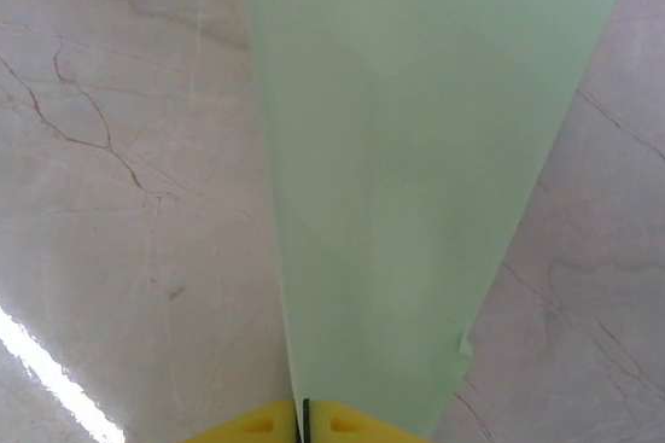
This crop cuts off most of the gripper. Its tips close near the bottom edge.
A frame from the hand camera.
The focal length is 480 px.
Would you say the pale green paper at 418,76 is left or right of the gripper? Right.
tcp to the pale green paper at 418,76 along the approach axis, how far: 0.059 m.
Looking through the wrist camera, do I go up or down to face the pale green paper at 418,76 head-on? Up.
